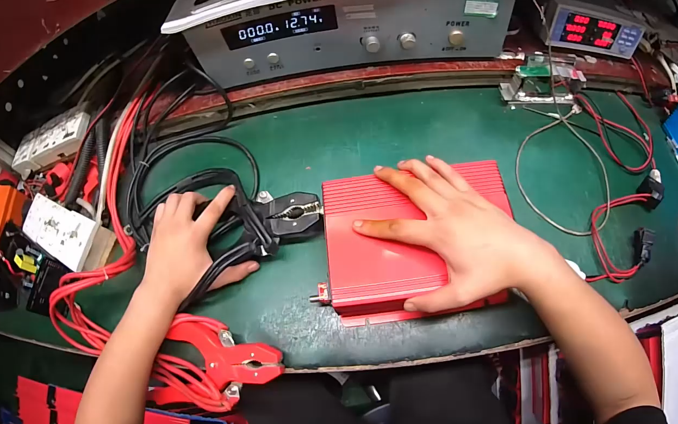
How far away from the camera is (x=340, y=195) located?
0.362m

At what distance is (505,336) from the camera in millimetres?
340

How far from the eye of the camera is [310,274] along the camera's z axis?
40.2 centimetres

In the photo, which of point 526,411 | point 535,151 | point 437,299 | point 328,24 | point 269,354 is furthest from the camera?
point 526,411

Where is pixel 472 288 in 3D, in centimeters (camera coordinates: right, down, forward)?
(11.8, 6.7, 27.4)

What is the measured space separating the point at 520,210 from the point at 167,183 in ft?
1.720

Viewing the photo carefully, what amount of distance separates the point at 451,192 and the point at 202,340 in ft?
1.065

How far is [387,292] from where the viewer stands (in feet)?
1.027

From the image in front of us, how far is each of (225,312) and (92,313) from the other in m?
0.252

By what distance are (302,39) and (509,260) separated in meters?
0.357

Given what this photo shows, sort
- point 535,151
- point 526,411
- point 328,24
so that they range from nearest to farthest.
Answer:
point 328,24
point 535,151
point 526,411

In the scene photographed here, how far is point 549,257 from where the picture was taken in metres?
0.257

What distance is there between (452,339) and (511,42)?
464 mm

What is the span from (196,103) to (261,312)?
325 millimetres

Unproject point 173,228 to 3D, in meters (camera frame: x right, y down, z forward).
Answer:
(-0.202, 0.018, 0.374)

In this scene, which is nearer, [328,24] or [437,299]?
[437,299]

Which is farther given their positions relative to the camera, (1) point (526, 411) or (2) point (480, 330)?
(1) point (526, 411)

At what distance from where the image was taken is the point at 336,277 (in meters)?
0.326

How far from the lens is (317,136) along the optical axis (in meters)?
0.480

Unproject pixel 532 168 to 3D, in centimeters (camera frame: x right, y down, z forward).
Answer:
(27.1, -6.4, 41.2)

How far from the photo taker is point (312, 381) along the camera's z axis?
0.522 meters

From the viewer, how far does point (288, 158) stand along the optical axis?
47.1cm

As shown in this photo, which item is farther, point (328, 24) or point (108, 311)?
point (108, 311)
